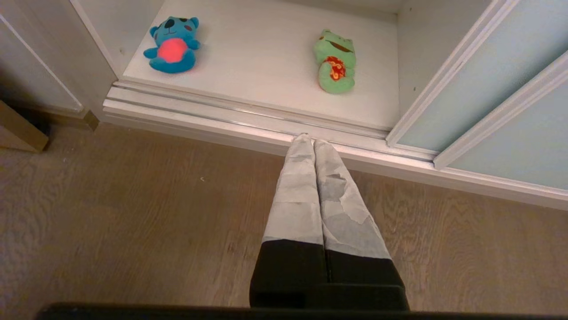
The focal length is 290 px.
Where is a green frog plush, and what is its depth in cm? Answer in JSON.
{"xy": [334, 49], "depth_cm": 77.3}
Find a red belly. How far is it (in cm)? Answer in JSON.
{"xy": [172, 49], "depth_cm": 73.4}
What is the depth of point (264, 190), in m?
0.753
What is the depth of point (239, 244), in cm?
69.0
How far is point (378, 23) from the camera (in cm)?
95.9
